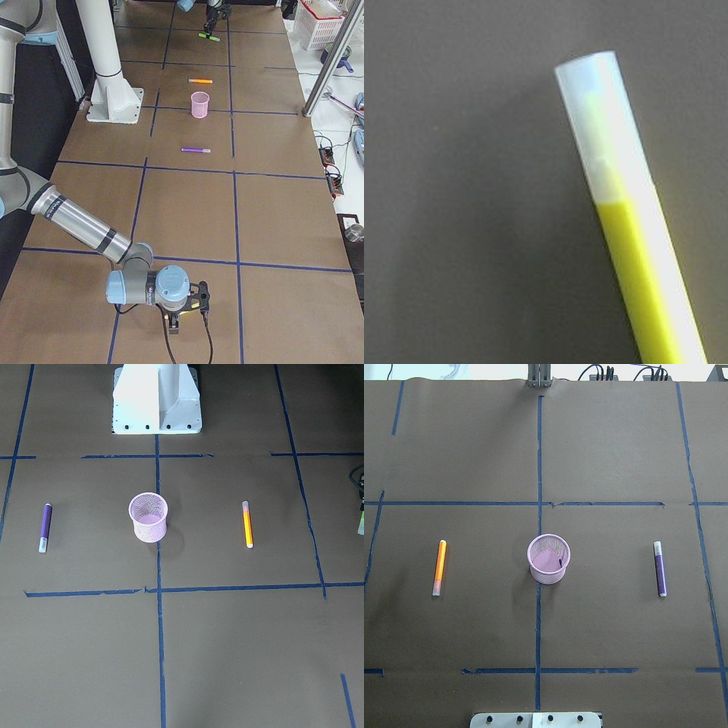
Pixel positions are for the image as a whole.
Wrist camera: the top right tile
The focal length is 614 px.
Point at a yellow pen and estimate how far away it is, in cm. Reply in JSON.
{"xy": [650, 298], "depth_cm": 14.7}
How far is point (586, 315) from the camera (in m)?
0.161
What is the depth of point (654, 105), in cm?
16.0
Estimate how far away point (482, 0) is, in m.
0.159
